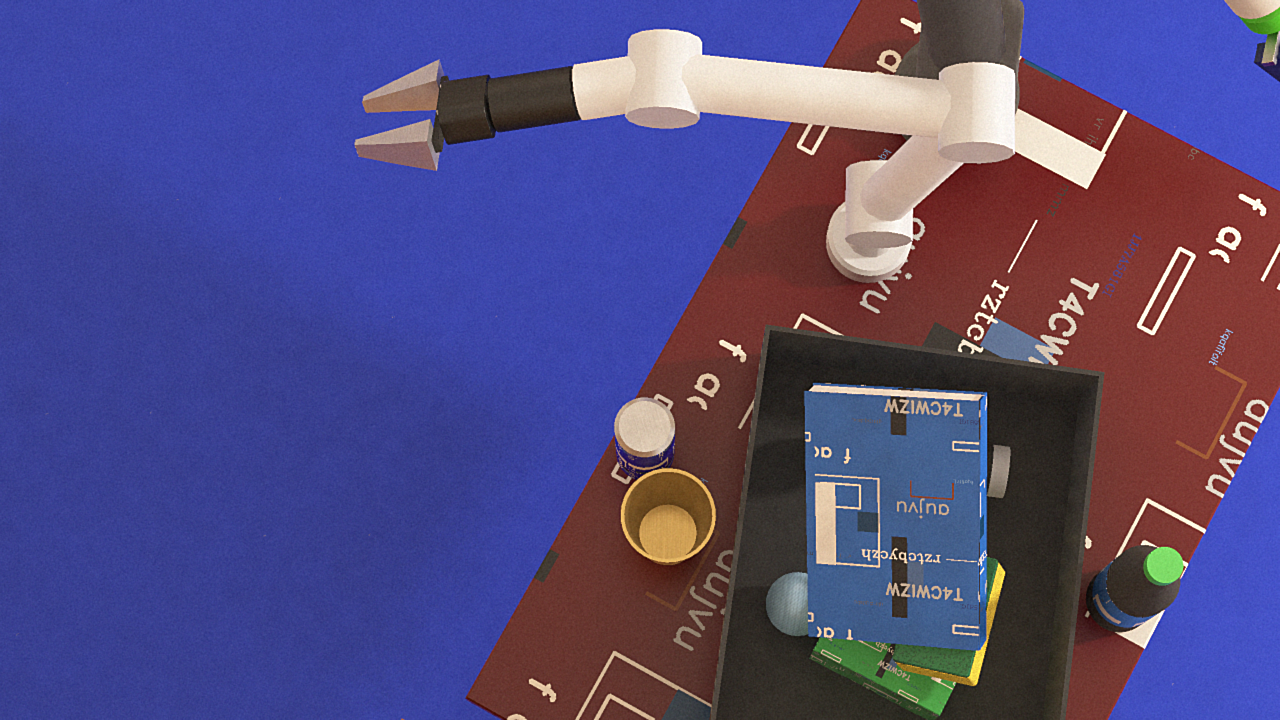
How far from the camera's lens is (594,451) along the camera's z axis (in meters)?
3.147

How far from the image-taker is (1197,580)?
311.0 cm

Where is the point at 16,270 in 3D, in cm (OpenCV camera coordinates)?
(-73.2, -10.5, 319.6)

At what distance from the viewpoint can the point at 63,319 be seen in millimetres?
3184

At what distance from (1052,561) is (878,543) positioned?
22.6 cm

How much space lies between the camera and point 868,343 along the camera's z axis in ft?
7.856

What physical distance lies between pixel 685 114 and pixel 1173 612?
47.15 inches

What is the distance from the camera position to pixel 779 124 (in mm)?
3227

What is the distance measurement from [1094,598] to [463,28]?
120.3 centimetres

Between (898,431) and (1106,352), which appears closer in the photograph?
(898,431)

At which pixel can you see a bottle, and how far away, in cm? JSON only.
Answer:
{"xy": [1134, 587], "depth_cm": 229.8}

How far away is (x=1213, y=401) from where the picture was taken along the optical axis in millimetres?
2504

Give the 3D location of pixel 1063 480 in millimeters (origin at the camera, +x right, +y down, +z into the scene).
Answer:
(387, 110, 2486)

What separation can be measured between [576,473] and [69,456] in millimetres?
587

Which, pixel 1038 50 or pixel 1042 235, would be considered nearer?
pixel 1042 235

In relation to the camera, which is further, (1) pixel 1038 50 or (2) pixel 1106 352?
(1) pixel 1038 50

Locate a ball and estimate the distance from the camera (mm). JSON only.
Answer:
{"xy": [789, 604], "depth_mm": 2409}

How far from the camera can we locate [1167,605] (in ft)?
7.620

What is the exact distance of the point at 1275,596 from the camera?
3106 mm
